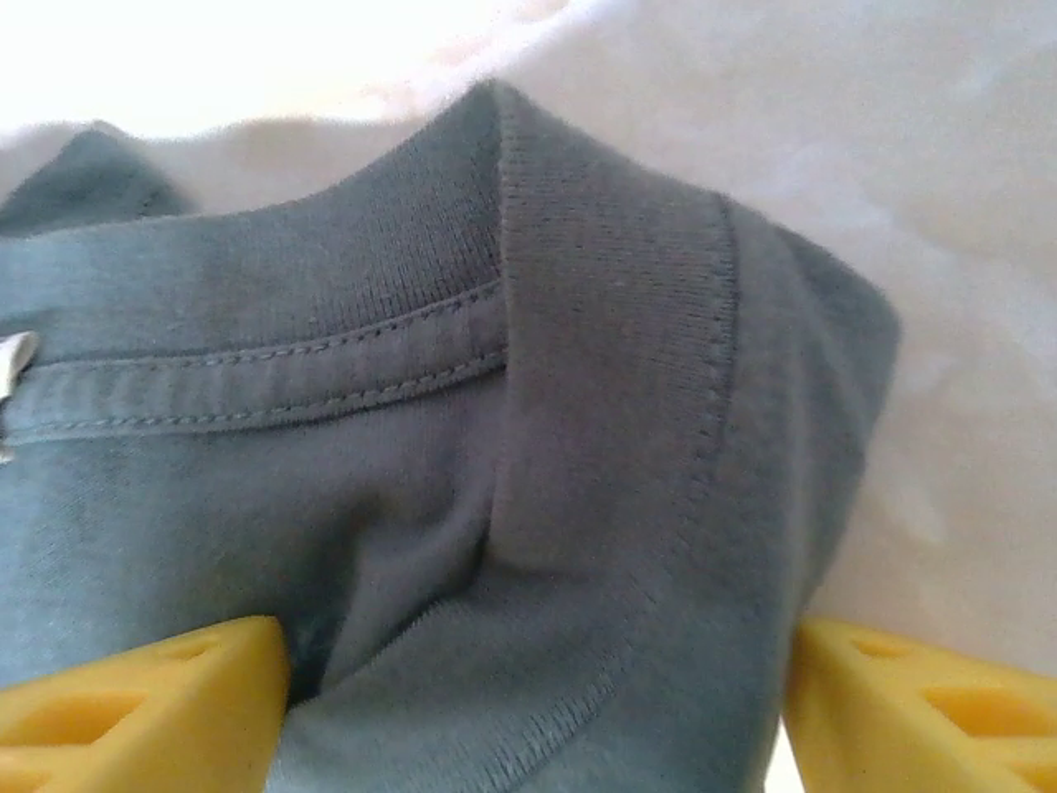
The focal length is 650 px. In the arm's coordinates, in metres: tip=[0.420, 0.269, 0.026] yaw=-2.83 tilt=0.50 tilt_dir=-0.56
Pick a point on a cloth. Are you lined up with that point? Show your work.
Cloth: pixel (504, 412)
Where the gripper would land: (533, 649)
Offset right in the picture ≈ -0.001 m
Offset up in the picture ≈ 0.035 m
Picture right, in the arm's axes = (cos(yaw), sin(yaw)) = (cos(-2.83), sin(-2.83)) = (-0.952, -0.307)
Picture up, in the arm's axes = (-sin(yaw), cos(yaw)) = (0.307, -0.952)
Move = offset right × picture right + offset up × picture up = -0.001 × (-0.952, -0.307) + 0.035 × (0.307, -0.952) = (0.012, -0.033) m
New position = tip + move = (0.420, 0.269) + (0.012, -0.033) = (0.432, 0.236) m
Length of the move = √(0.012² + (-0.033)²) = 0.035 m
Lined up (within 0.02 m)? 0.035 ≥ 0.02, so no
